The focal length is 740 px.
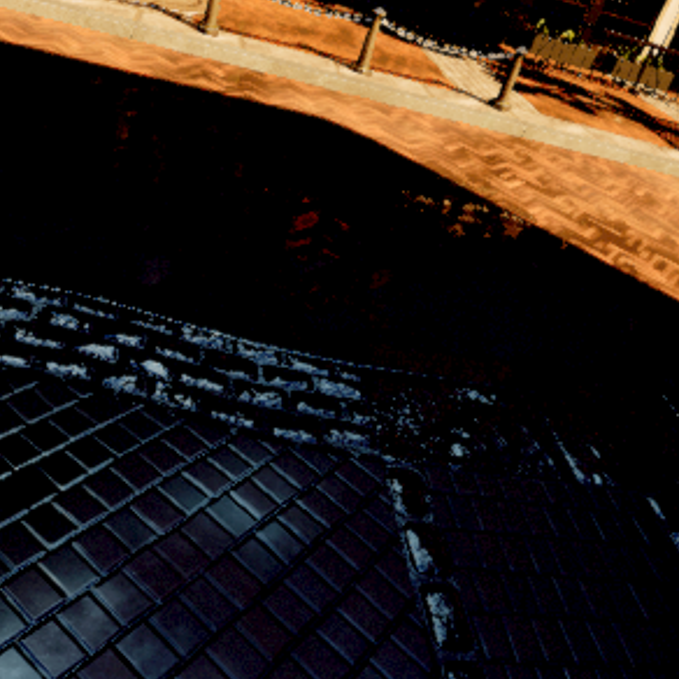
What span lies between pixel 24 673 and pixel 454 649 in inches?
54.5

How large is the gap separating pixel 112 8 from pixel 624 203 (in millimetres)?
6359

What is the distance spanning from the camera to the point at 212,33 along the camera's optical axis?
844 cm

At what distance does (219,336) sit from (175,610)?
58.5 inches

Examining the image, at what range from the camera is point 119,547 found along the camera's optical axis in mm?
2783

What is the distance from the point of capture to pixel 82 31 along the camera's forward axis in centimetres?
761

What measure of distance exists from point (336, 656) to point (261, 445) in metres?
0.93

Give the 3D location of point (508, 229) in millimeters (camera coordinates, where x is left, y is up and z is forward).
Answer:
(-1511, 1021, 6571)

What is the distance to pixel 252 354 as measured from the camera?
3806 mm

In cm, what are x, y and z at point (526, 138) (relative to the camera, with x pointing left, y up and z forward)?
(-245, 265, 935)

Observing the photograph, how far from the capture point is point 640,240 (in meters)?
7.37

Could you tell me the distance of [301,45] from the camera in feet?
31.1

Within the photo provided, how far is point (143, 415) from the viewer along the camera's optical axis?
3.37 meters

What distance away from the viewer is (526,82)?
11.9 m

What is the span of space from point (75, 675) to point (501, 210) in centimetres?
549

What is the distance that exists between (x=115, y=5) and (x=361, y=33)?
14.4 ft

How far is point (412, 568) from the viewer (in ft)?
10.1

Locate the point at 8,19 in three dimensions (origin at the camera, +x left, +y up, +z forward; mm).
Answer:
(3440, 3316, 7224)
